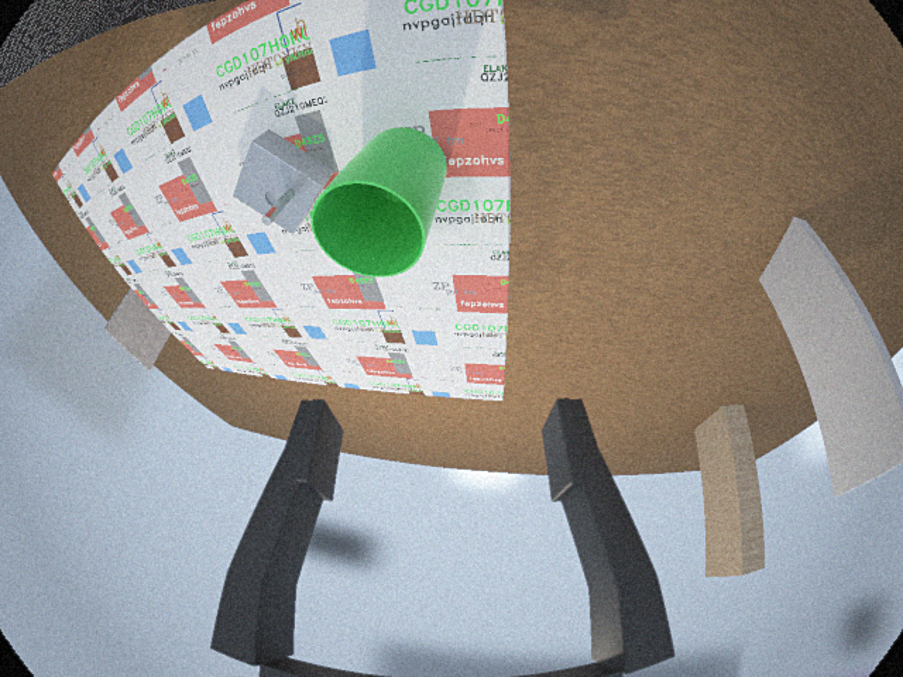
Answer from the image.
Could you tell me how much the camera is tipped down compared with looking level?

35°.

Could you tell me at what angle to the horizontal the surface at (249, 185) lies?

0°.

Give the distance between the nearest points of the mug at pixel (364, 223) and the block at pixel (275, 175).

1.5 inches.

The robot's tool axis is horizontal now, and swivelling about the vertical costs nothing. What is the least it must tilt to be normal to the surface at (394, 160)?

1°.

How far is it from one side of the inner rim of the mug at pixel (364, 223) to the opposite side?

3.7 inches.

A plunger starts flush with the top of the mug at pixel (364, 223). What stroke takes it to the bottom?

4.8 inches.

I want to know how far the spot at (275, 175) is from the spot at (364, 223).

4.9 inches.

